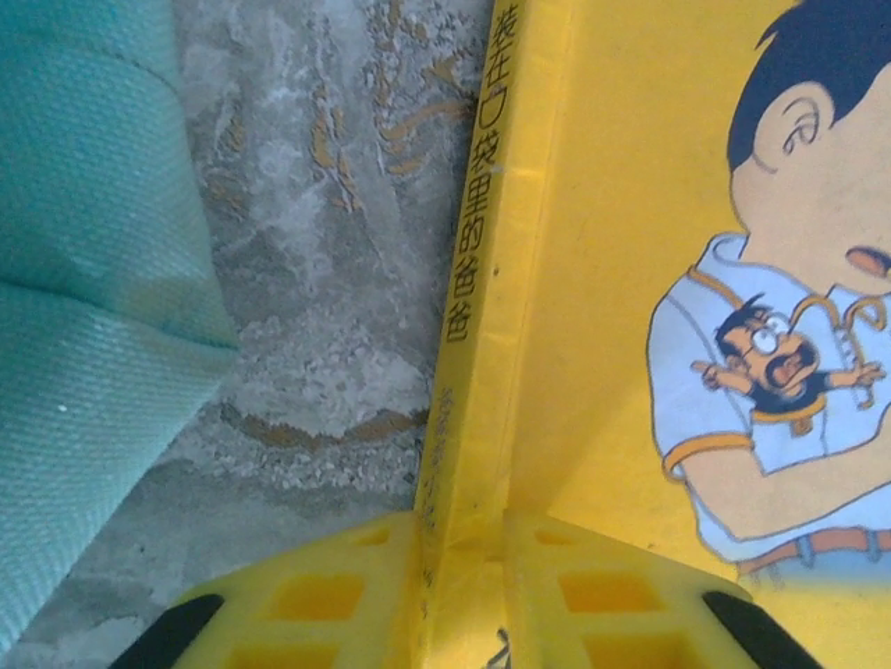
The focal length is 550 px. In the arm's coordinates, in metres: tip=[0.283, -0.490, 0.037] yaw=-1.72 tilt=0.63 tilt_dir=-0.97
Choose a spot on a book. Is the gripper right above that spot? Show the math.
Book: at (599, 307)
Where the gripper would land: (453, 537)
Offset right in the image ≈ 0.038 m
Offset up in the image ≈ 0.040 m
Image right, in the arm's axes = (cos(yaw), sin(yaw)) = (cos(-1.72), sin(-1.72)) = (-0.149, -0.989)
Image up, in the arm's axes = (-sin(yaw), cos(yaw)) = (0.989, -0.149)
Move = offset right * image right + offset up * image up = 0.038 * (-0.149, -0.989) + 0.040 * (0.989, -0.149) = (0.034, -0.044) m
Target = tip + move = (0.283, -0.490) + (0.034, -0.044) = (0.317, -0.534) m
Distance to move = sqrt(0.034^2 + (-0.044)^2) = 0.056 m
Lined up (within 0.02 m)? 0.056 >= 0.02, so no
